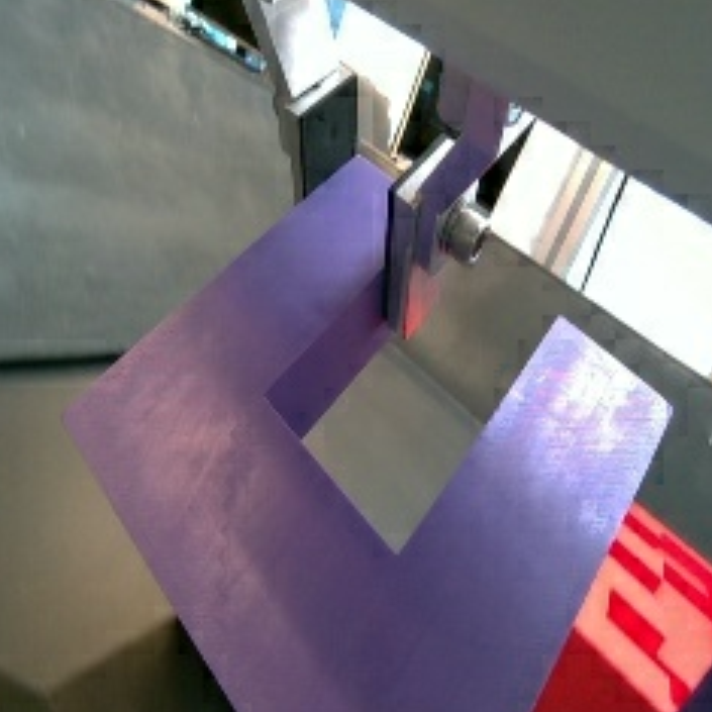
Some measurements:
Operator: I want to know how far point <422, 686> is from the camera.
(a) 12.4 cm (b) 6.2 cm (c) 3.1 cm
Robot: a
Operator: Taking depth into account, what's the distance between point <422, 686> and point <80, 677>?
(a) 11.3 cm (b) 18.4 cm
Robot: a
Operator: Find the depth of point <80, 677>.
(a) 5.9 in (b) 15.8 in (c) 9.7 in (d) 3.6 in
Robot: a
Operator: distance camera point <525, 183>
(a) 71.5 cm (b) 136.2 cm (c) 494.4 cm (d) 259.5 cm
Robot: a
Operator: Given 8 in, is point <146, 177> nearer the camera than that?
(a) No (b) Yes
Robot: a
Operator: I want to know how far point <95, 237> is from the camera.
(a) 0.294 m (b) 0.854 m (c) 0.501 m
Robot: a
